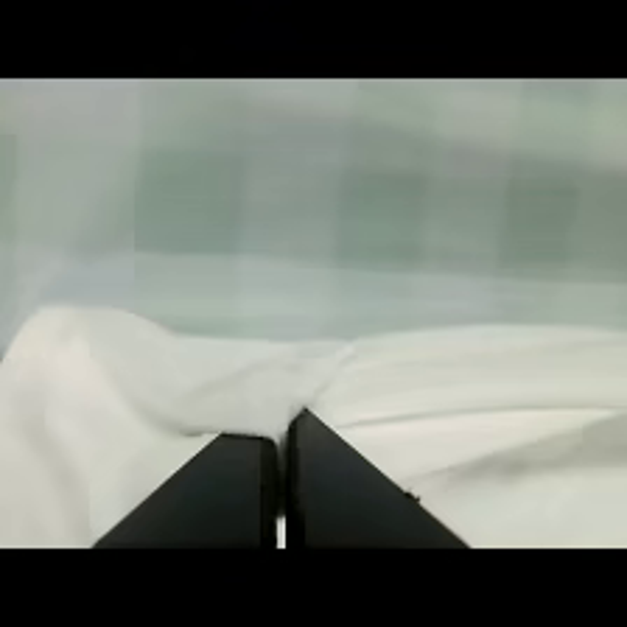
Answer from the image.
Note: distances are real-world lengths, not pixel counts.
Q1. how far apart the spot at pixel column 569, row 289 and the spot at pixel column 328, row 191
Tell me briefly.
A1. Roughly 13.3 centimeters.

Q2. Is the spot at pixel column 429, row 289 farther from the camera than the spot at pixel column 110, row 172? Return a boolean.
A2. True

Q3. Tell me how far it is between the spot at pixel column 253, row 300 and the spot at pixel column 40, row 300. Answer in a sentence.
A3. My estimate is 7.8 centimeters.

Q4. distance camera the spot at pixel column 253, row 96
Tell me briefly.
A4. 24.0 centimeters or so.

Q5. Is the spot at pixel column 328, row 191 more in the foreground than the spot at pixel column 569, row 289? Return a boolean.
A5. True

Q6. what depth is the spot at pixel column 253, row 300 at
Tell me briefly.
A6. Looks like 26.4 centimeters.

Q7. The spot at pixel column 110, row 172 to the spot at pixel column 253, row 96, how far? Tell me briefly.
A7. Approximately 5.7 centimeters.

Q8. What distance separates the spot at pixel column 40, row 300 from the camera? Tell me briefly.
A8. Depth: 23.7 centimeters.

